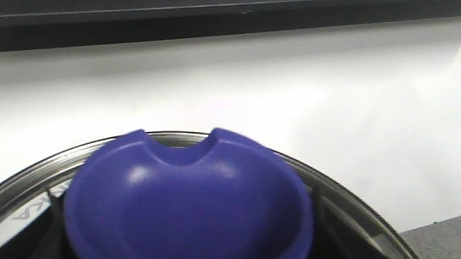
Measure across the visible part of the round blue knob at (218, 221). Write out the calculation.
True span ~ 6.0 cm
Opposite edges: (66, 225), (311, 220)
Span in the image = sqrt((311 - 66)**2 + (225 - 220)**2) = 245 px
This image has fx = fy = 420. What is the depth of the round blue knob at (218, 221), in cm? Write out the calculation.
Depth = focal length * true span / span in the image = 420 * 6.0 / 245 = 10.3 cm
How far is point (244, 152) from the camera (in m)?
0.126
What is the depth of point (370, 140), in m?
0.456
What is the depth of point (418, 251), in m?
0.518
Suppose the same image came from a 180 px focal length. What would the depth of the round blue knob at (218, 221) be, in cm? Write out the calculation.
Depth = focal length * true span / span in the image = 180 * 6.0 / 245 = 4.4 cm
